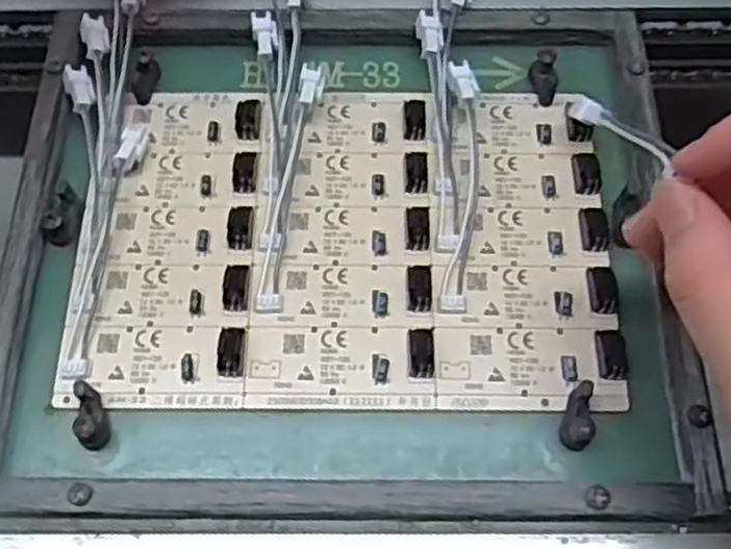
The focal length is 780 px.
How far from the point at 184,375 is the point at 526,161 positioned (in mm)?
152

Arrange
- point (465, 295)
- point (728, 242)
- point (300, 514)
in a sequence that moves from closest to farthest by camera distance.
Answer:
point (728, 242) < point (300, 514) < point (465, 295)

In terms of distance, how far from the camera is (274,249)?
0.283 m

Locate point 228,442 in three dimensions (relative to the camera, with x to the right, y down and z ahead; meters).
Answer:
(-0.046, 0.056, 0.260)

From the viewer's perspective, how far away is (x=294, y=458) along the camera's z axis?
0.835ft

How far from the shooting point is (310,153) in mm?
304

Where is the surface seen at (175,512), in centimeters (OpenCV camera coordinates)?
(-5.9, 7.4, 24.0)

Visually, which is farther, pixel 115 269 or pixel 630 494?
pixel 115 269

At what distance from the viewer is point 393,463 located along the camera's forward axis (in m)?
0.254

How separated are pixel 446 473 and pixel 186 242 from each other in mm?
125

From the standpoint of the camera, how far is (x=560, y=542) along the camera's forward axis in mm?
241

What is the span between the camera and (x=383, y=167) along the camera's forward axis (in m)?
0.300

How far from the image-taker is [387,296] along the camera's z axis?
10.96 inches

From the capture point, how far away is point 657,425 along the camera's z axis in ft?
0.853

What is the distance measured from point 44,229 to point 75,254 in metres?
0.014

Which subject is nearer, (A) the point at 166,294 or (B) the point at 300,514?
(B) the point at 300,514

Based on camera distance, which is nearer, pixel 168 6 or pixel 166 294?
pixel 166 294

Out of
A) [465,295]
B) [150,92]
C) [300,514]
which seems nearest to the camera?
[300,514]

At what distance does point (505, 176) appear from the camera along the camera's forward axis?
0.299 meters

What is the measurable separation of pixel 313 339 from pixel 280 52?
0.390 ft

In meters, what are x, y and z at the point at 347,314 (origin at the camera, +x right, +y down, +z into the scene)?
(-0.007, 0.014, 0.277)

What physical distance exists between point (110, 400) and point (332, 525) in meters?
0.086

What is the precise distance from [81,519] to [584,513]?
0.516 ft
